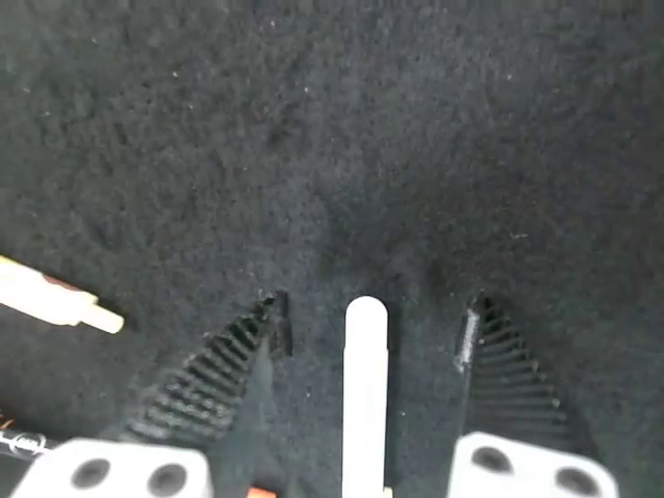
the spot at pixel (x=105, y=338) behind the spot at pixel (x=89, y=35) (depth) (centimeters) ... 2.7
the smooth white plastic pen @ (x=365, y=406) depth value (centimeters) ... 15.3
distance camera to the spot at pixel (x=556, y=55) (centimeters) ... 12.3
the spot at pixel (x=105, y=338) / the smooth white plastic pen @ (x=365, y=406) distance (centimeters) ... 9.6
